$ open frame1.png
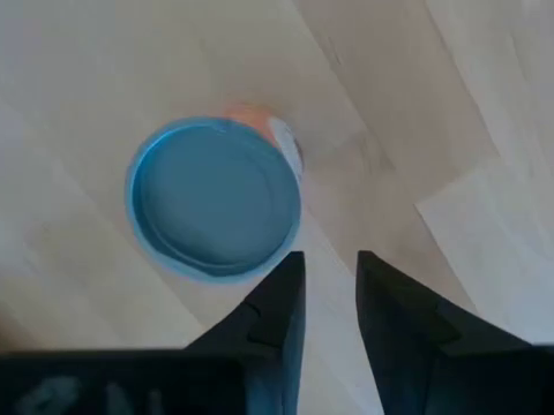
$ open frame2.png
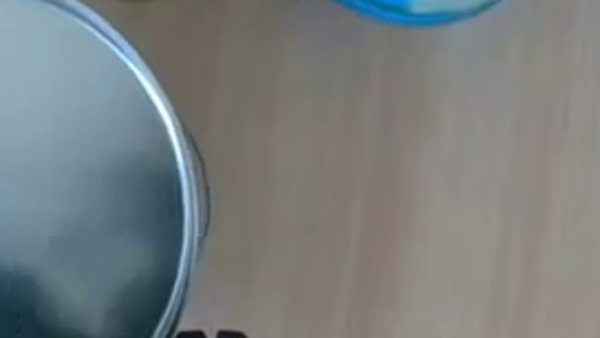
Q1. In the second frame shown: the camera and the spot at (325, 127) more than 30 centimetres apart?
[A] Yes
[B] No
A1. B

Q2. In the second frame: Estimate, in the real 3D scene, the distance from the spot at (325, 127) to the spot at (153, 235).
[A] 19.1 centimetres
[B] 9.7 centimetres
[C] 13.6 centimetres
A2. B

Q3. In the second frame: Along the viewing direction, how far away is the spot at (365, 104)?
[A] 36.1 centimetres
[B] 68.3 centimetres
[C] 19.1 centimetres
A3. C

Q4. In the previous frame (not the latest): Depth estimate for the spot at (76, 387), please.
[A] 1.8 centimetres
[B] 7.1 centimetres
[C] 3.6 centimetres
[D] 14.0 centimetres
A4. C

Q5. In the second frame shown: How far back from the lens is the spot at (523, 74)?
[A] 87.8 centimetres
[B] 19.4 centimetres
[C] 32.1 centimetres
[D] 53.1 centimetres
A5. B

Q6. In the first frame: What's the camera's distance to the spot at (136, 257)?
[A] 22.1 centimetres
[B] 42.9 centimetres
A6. A

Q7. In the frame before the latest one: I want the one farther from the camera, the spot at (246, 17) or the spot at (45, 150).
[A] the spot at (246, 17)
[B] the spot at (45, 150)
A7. B

